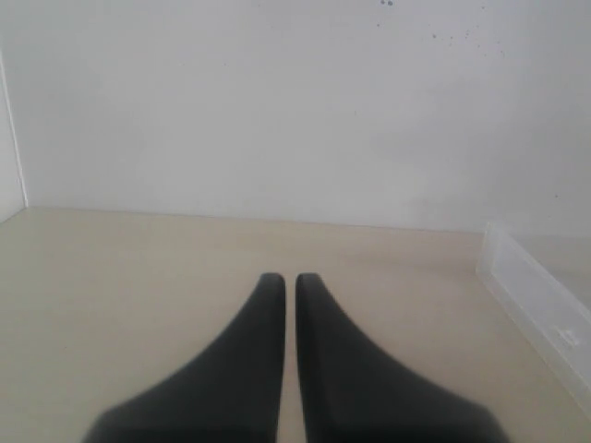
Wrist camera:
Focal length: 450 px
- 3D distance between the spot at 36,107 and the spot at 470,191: 23.6 inches
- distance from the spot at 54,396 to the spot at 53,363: 1.6 inches
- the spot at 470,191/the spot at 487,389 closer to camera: The spot at 487,389
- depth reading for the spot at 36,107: 24.4 inches
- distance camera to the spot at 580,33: 21.1 inches
